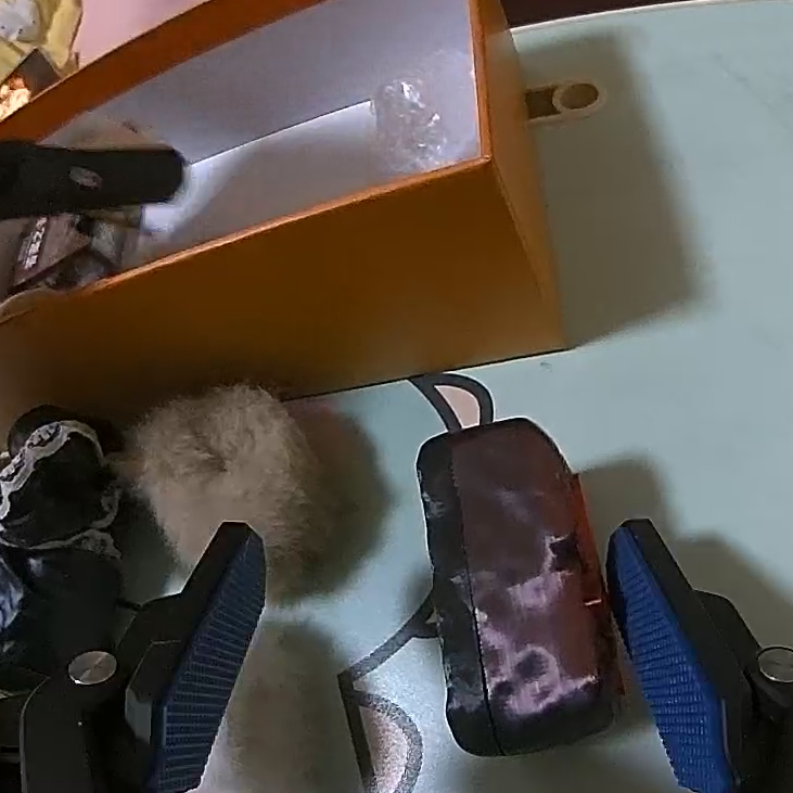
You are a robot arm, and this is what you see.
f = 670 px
### Is the dark purple pouch too big across to fit between gripper fingers set to 7 cm?
No.

### If the robot picked up the dark purple pouch, which horizontal direction would it need to carry it to reach the fluffy beige pom-pom?
Left.

### Going by the photo, to move the box near (273, 298) to where the dark purple pouch is, would you go right or left?
Right.

### The dark purple pouch remains still. In the picture, must the box near (273, 298) travel down or up to get to it?
Down.

